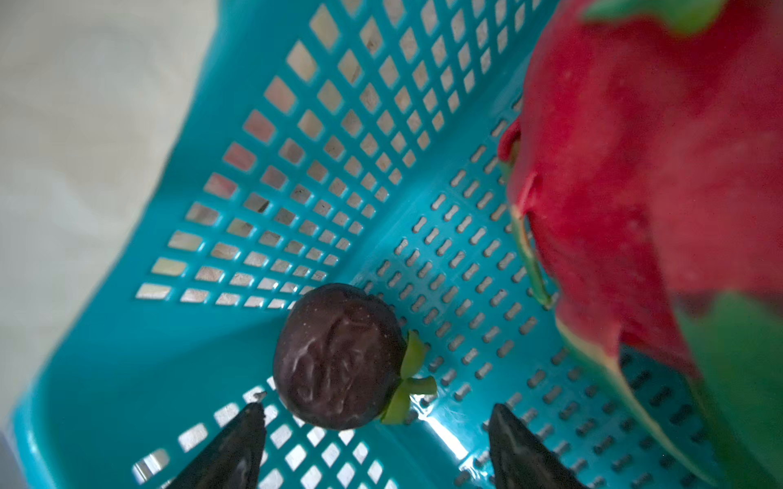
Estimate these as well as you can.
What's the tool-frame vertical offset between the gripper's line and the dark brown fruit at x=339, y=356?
Move 0.5 centimetres up.
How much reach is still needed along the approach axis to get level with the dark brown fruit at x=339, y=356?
That'd be 1.8 centimetres.
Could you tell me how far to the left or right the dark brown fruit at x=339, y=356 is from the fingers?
About 1.7 centimetres to the left.
